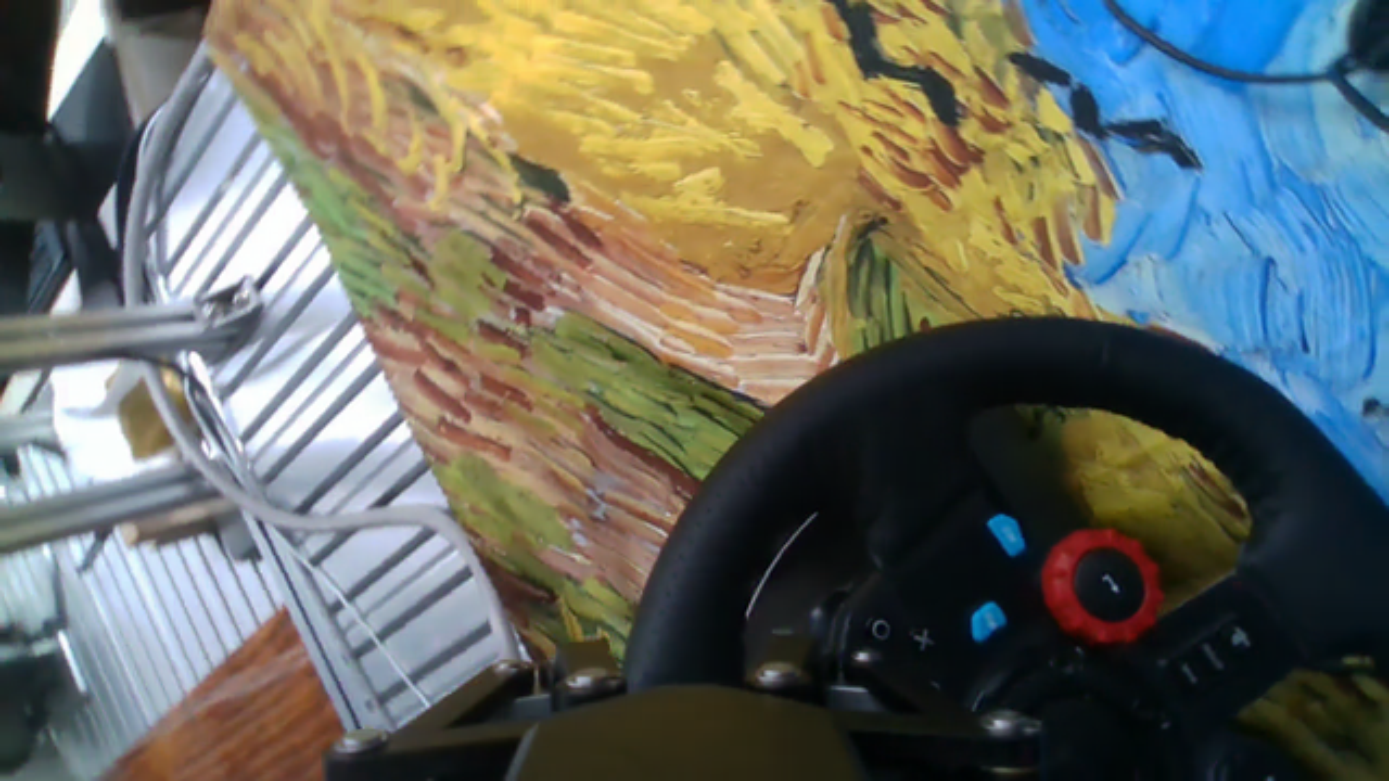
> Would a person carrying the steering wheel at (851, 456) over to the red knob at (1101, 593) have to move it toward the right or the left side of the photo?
right
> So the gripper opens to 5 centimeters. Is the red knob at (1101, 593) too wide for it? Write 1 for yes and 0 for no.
0
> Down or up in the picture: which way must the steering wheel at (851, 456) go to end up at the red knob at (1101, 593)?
down
